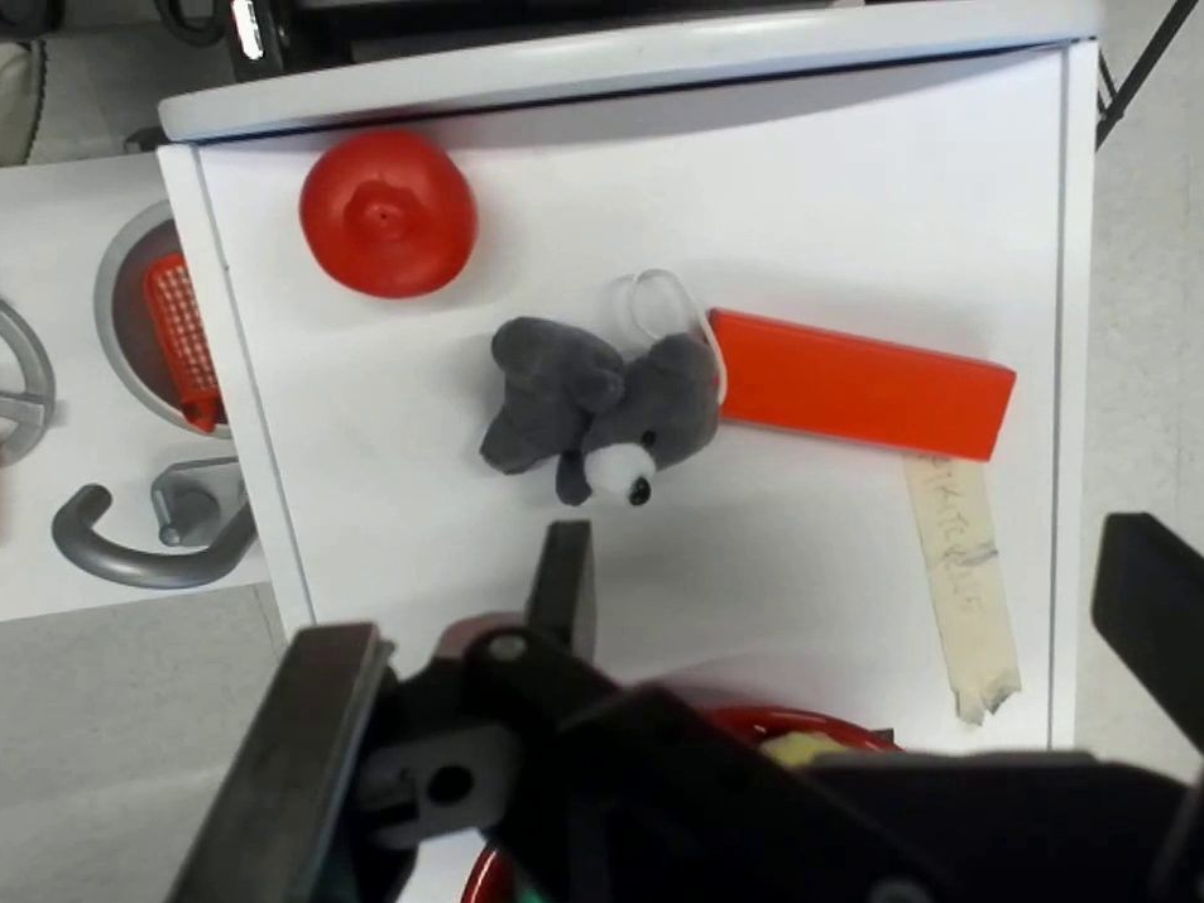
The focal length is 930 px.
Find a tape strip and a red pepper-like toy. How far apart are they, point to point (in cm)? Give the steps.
Tape strip: pixel (962, 580), depth ≈ 30.4 cm
Red pepper-like toy: pixel (387, 216), depth ≈ 21.0 cm
Difference in the image plane ≈ 18.5 cm
Depth difference = 30.4 − 21.0 = 9.4 cm
Distance = √(difference in the image plane² + depth difference²) = √(18.5² + 9.4²) = 20.8 cm
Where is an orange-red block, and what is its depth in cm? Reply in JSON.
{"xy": [860, 383], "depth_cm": 26.6}
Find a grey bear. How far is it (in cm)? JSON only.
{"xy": [551, 388], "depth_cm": 24.0}
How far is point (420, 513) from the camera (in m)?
0.278
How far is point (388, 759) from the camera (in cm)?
10.6
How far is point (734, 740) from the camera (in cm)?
9.1
